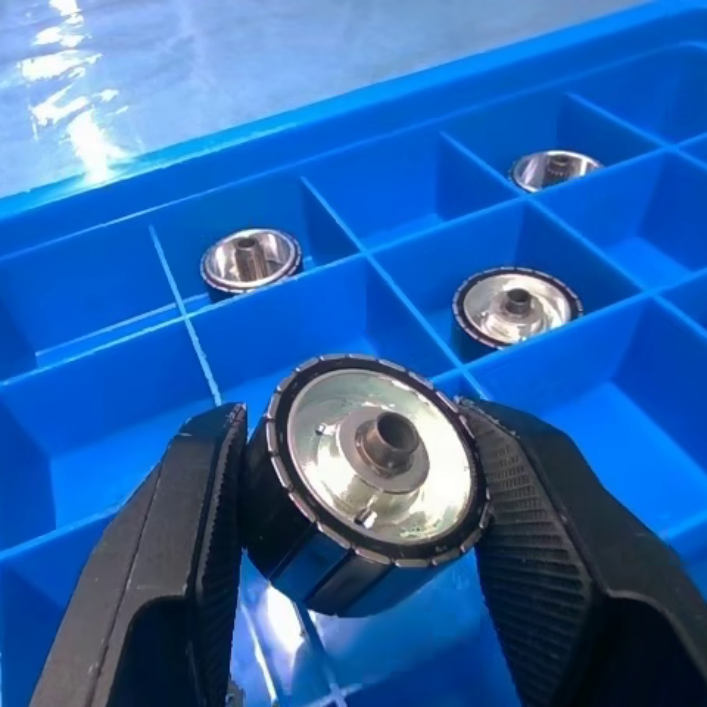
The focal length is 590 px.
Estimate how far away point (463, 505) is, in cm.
8.1
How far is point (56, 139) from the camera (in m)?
0.36
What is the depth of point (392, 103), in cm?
19.6
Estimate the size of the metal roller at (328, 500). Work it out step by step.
True size: about 3.9 cm
Endpoints: (252, 559), (453, 404)
Size in pixels = sqrt((453 - 252)^2 + (559 - 404)^2) = 254 px
